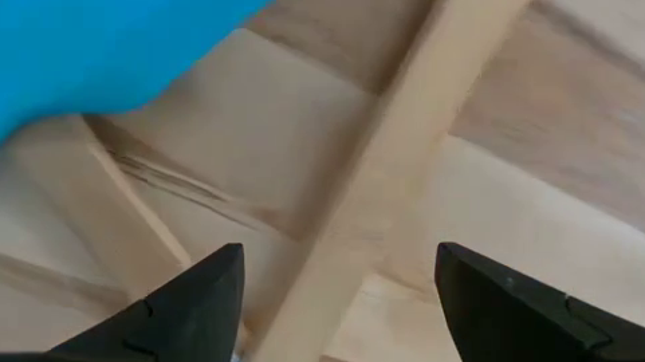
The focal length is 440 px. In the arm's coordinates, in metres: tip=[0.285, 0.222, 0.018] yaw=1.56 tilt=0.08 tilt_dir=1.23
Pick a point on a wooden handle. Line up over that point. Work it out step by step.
Wooden handle: pixel (385, 184)
Spot straight below the gripper: (334, 209)
Error right in the picture ≈ 0.016 m
Error up in the picture ≈ 0.007 m
Picture right, in the arm's axes = (cos(yaw), sin(yaw)) = (cos(1.56), sin(1.56)) = (0.011, 1.000)
Picture up, in the arm's axes = (-sin(yaw), cos(yaw)) = (-1.000, 0.011)
Move = error right × picture right + error up × picture up = 0.016 × (0.011, 1.000) + 0.007 × (-1.000, 0.011) = (-0.007, 0.016) m
Goal = tip + move = (0.285, 0.222) + (-0.007, 0.016) = (0.278, 0.238) m
Length of the move = √((-0.007)² + 0.016²) = 0.017 m
Already lined up (within 0.02 m)? 0.017 < 0.02, so yes
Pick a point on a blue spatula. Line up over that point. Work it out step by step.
Blue spatula: pixel (98, 51)
Spot straight below the gripper: (334, 209)
Error right in the picture ≈ -0.056 m
Error up in the picture ≈ 0.049 m
Picture right, in the arm's axes = (cos(yaw), sin(yaw)) = (cos(1.56), sin(1.56)) = (0.011, 1.000)
Picture up, in the arm's axes = (-sin(yaw), cos(yaw)) = (-1.000, 0.011)
Move = error right × picture right + error up × picture up = -0.056 × (0.011, 1.000) + 0.049 × (-1.000, 0.011) = (-0.050, -0.055) m
Goal = tip + move = (0.285, 0.222) + (-0.050, -0.055) = (0.235, 0.167) m
Length of the move = √((-0.050)² + (-0.055)²) = 0.074 m
Already lined up (within 0.02 m)? 0.074 ≥ 0.02, so no
